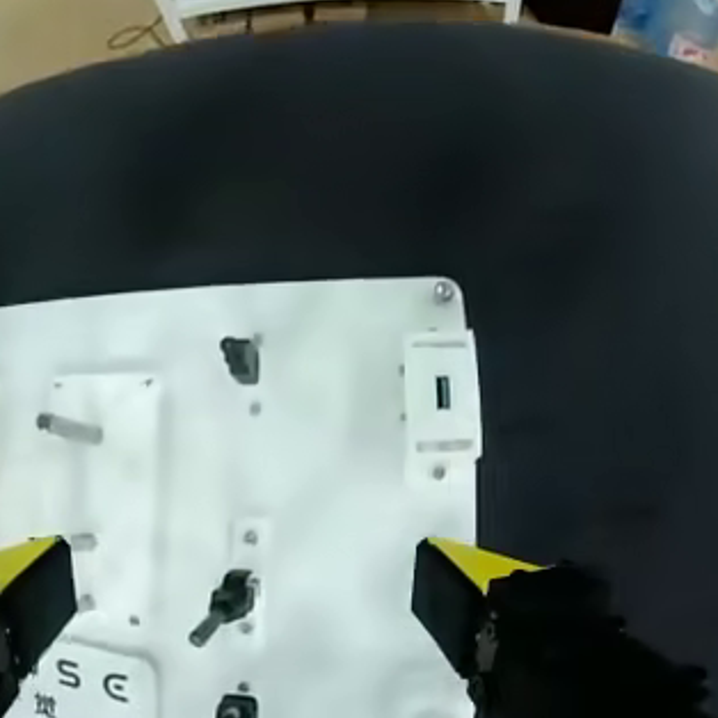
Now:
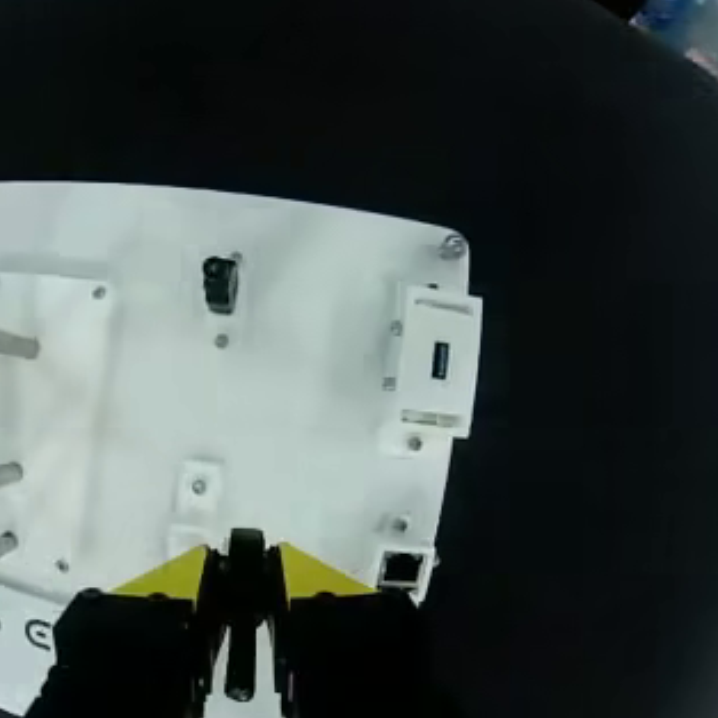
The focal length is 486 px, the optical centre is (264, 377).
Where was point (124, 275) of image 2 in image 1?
[167, 366]
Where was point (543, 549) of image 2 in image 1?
[586, 554]
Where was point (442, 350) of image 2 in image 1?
[443, 383]
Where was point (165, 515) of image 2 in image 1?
[223, 566]
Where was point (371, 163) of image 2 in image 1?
[363, 234]
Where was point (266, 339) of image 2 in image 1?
[291, 401]
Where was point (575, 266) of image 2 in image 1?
[566, 281]
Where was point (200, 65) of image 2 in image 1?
[206, 177]
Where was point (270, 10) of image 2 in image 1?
[257, 115]
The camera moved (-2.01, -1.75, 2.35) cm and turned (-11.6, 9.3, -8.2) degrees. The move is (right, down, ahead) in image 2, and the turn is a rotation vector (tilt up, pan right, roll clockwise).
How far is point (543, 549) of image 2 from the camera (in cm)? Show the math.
In image 1: (586, 554)
Lens distortion: too large to triangulate
Estimated depth ≈ 17.3 cm
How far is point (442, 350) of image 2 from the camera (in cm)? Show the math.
In image 1: (443, 383)
Lens distortion: too large to triangulate
Estimated depth ≈ 15.5 cm
